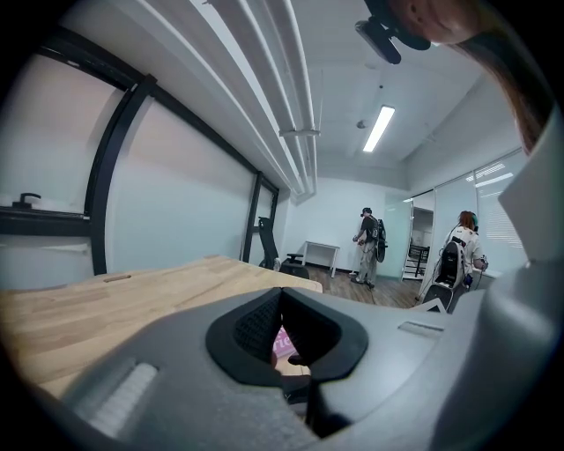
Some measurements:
- Quick check: how far is pixel (322,210) from pixel (303,144), in centimeters?
- 175 cm
- For this image, is pixel (389,255) less than 200 cm away from the camera? Write 1 for yes and 0 for no.
- 0
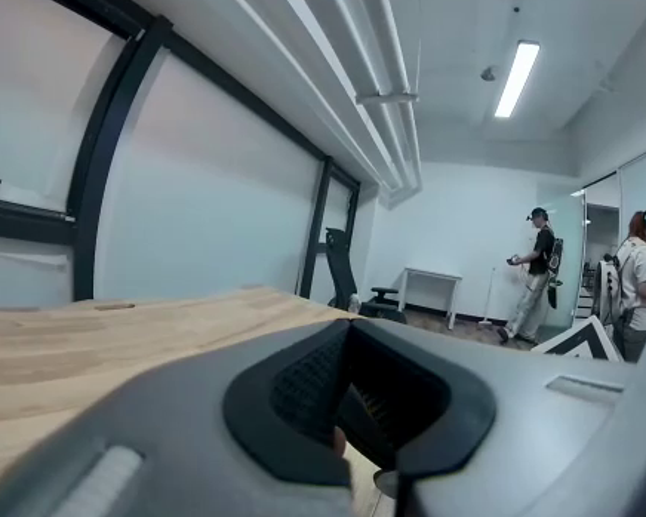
- Quick check: how far is pixel (414,8) from pixel (325,187), in centimeters?
- 207 cm
- For this image, is pixel (301,288) less than 100 cm away from the camera? Write 1 for yes and 0 for no.
- 0
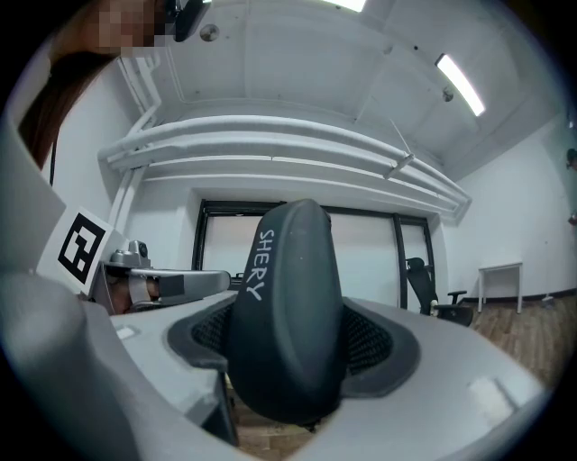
- Quick check: how far is pixel (278,158) from pixel (247,139), in centimeters?
- 34 cm
- For this image, is pixel (397,201) less than 60 cm away from the camera? Write 1 for yes and 0 for no.
- 0
